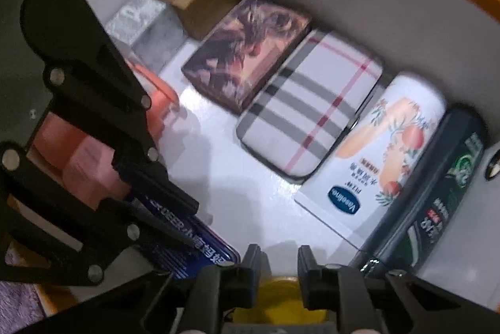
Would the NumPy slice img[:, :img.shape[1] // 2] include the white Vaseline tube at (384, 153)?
No.
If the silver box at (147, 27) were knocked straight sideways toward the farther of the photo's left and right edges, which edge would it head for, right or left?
Right.
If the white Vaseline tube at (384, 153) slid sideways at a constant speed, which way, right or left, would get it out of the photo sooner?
Right.
